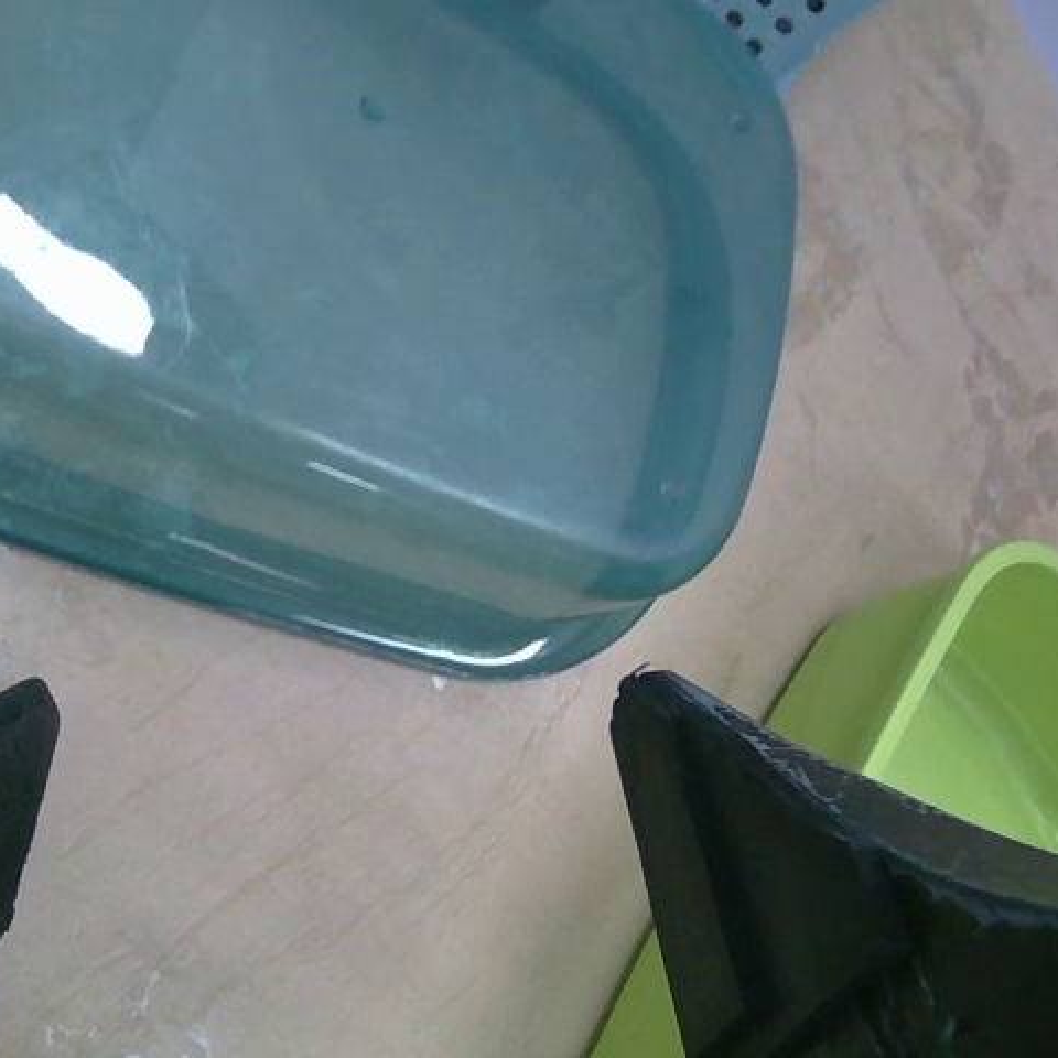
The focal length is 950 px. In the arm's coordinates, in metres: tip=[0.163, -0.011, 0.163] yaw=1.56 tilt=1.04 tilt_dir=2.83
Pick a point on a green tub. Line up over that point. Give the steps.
Green tub: pixel (979, 688)
Spot straight below the gripper: (140, 681)
Offset right in the image ≈ 0.402 m
Offset up in the image ≈ -0.007 m
Image right, in the arm's axes = (cos(yaw), sin(yaw)) = (cos(1.56), sin(1.56)) = (0.011, 1.000)
Image up, in the arm's axes = (-sin(yaw), cos(yaw)) = (-1.000, 0.011)
Move = offset right × image right + offset up × image up = 0.402 × (0.011, 1.000) + (-0.007) × (-1.000, 0.011) = (0.011, 0.402) m
New position = tip + move = (0.163, -0.011) + (0.011, 0.402) = (0.174, 0.391) m
Distance to move = √(0.011² + 0.402²) = 0.402 m
Already lined up (within 0.02 m)? 0.402 ≥ 0.02, so no
